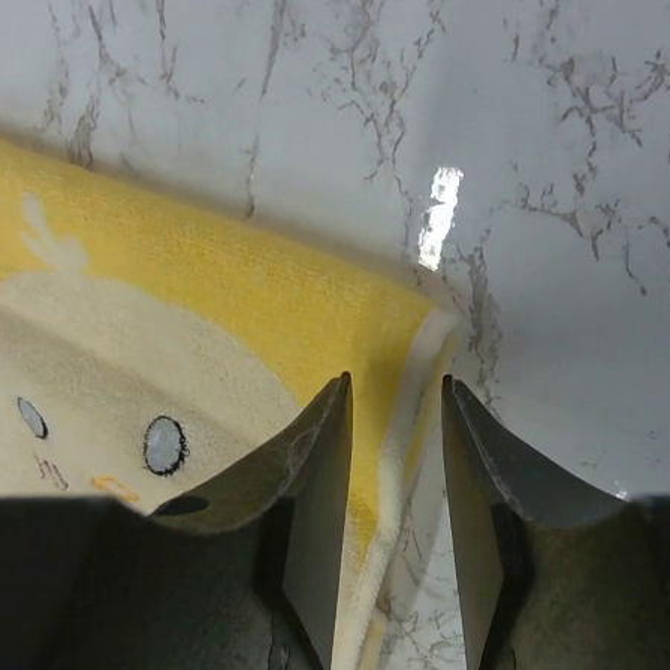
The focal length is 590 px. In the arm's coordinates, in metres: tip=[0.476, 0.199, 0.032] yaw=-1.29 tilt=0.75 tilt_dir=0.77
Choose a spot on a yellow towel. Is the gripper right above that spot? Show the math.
Yellow towel: at (124, 337)
Spot straight below the gripper: (405, 386)
Offset right in the picture ≈ -0.108 m
Offset up in the picture ≈ 0.001 m
Picture right, in the arm's axes = (cos(yaw), sin(yaw)) = (cos(-1.29), sin(-1.29)) = (0.277, -0.961)
Picture up, in the arm's axes = (-sin(yaw), cos(yaw)) = (0.961, 0.277)
Move = offset right * picture right + offset up * picture up = -0.108 * (0.277, -0.961) + 0.001 * (0.961, 0.277) = (-0.029, 0.104) m
New position = tip + move = (0.476, 0.199) + (-0.029, 0.104) = (0.447, 0.303) m
Distance to move = sqrt((-0.029)^2 + 0.104^2) = 0.108 m
Lined up (within 0.02 m)? 0.108 >= 0.02, so no
